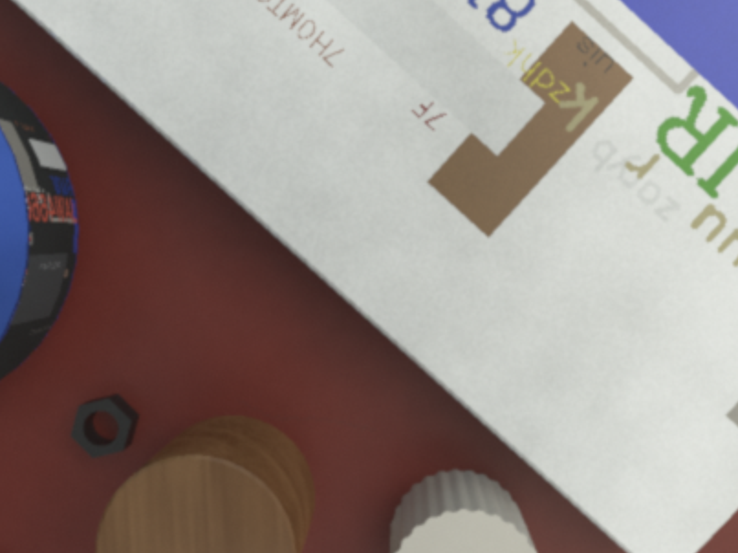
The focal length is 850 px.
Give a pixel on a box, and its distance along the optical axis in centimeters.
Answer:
(555, 191), 17.6 centimeters

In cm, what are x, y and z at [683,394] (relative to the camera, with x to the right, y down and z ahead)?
(6.6, 2.5, 17.7)

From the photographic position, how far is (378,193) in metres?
0.178

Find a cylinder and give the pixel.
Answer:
[207, 522]

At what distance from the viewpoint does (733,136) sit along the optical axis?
0.174 m

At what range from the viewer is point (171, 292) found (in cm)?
20.5

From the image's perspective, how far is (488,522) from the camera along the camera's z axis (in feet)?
0.573

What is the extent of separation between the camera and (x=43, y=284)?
186mm

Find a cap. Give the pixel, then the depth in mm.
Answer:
(462, 552), 175 mm

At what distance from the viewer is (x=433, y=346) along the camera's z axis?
0.586 feet

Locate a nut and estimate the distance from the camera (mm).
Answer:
(90, 434), 204 mm

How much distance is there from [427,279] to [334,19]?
0.187 ft

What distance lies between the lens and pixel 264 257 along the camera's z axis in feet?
0.670

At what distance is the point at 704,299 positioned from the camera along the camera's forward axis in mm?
176

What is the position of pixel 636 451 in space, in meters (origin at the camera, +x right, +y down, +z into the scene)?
(0.056, 0.037, 0.178)

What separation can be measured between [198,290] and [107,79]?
0.174 ft
